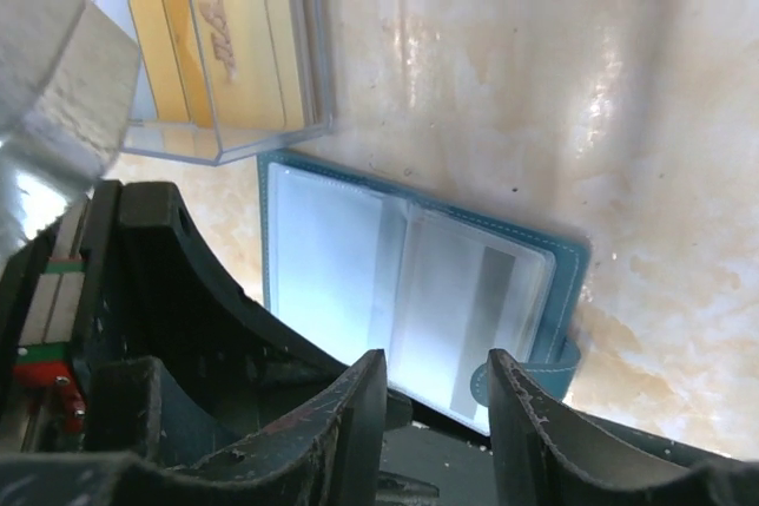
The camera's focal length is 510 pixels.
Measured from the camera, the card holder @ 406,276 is 0.235 metres away.
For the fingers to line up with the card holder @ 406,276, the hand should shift 0.016 metres to the left.
